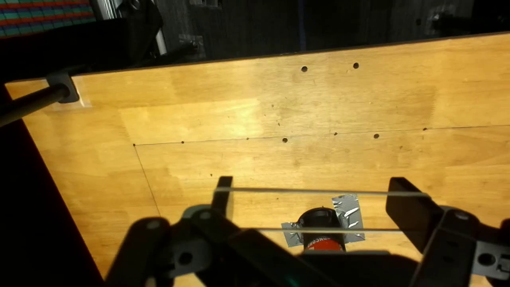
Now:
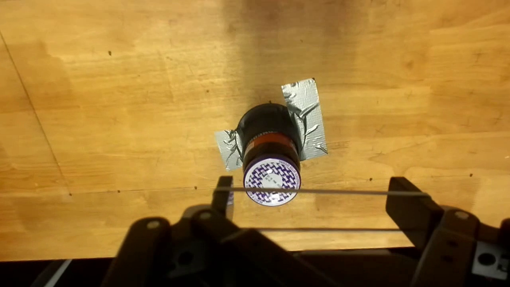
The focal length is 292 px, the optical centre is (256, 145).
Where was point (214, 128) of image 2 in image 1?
[281, 221]
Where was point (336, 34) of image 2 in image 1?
[373, 167]
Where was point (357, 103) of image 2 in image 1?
hidden
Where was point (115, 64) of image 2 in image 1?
[214, 181]
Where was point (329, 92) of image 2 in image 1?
[367, 202]
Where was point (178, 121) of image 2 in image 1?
[255, 215]
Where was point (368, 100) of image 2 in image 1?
hidden
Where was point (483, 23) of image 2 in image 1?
[487, 164]
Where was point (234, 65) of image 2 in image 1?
[297, 183]
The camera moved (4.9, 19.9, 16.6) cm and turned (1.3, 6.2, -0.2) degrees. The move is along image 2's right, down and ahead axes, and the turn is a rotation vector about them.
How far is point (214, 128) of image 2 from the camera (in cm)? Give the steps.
Same point in image 1: (281, 221)
Lens distortion: small
Without the rotation = (281, 221) rotated by (-1.3, -6.2, 0.2) degrees = (249, 228)
Disparity in y = 228 - 128 = 100 px
Pixels from centre = 228 - 145 = 83 px
Depth = (focal length * move down - pixels from centre * move ahead) / disparity = (292 * 19.9 - 83 * 16.6) / 100 = (5810.8 - 1377.8) / 100 = 4433 / 100 = 44.3 cm
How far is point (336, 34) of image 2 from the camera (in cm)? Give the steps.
Same point in image 1: (373, 167)
Lens distortion: small
Without the rotation = (373, 167) rotated by (-1.3, -6.2, 0.2) degrees = (338, 173)
Disparity in y = 173 - 34 = 139 px
Pixels from centre = 173 - 145 = 28 px
Depth = (focal length * move down - pixels from centre * move ahead) / disparity = (292 * 19.9 - 28 * 16.6) / 139 = (5810.8 - 464.8) / 139 = 5346 / 139 = 38.5 cm
